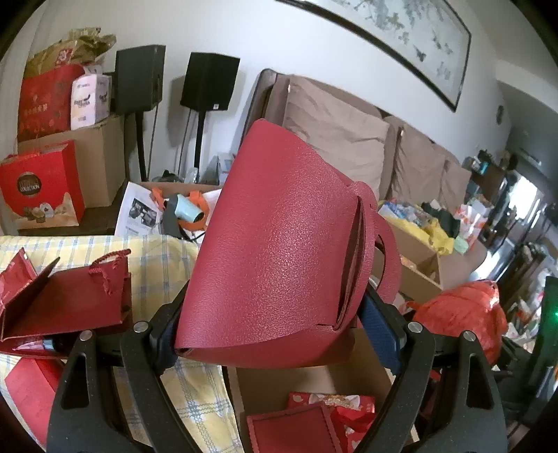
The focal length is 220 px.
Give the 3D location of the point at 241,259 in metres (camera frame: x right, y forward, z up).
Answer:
(-0.013, 0.076, -0.012)

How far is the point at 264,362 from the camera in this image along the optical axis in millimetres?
78

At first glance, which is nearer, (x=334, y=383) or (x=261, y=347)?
(x=261, y=347)

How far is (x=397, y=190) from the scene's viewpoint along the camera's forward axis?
1.004 metres

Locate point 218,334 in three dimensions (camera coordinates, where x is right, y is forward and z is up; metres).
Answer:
(-0.021, 0.066, -0.038)

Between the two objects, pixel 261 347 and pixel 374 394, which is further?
pixel 374 394

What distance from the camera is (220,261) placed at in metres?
0.075

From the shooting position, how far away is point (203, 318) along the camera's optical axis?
6.8 centimetres

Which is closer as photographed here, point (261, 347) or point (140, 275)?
point (261, 347)

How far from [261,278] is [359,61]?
125.6cm

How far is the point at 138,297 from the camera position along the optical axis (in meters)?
0.190

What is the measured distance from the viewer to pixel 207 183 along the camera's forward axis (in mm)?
1022

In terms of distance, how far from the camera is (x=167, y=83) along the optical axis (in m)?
0.684

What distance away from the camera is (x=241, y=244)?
0.254 ft

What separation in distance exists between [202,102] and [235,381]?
0.784 metres

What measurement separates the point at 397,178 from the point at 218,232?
1.159m

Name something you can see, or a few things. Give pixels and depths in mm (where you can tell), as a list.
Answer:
- dark red leather handbag (279, 244): 81 mm
- red paper bag (70, 303)
- flat red pouch (289, 429)
- open cardboard box (296, 380): 320 mm
- yellow checked cloth (157, 258): 240 mm

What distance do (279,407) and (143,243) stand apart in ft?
1.133
